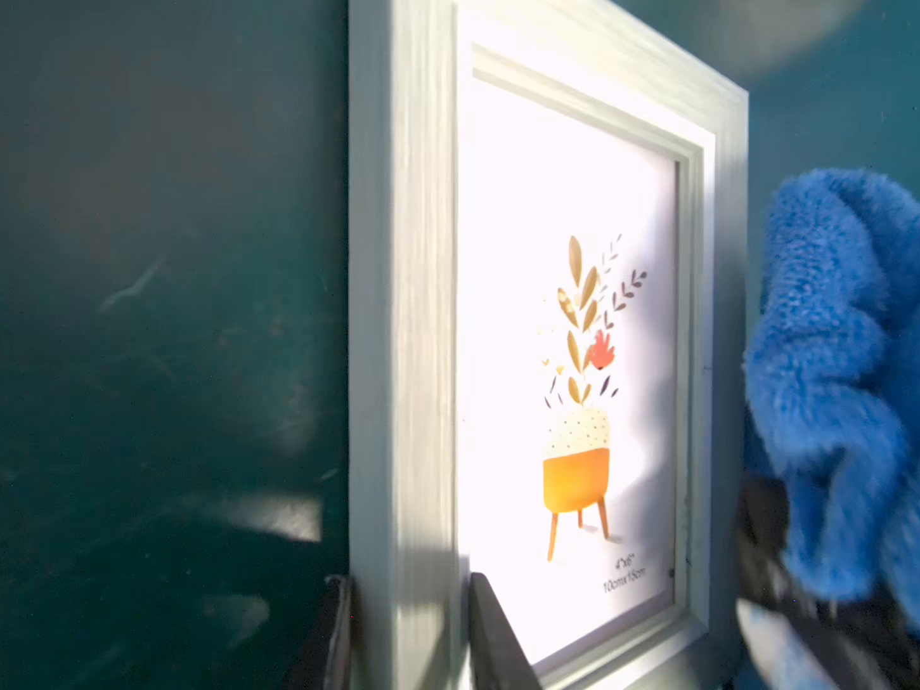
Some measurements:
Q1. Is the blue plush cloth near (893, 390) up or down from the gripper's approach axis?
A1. up

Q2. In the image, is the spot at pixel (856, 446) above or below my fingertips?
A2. above

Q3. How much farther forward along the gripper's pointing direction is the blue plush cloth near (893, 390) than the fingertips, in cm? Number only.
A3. 1.7

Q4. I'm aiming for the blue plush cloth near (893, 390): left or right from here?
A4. right

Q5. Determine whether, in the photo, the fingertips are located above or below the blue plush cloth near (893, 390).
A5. below

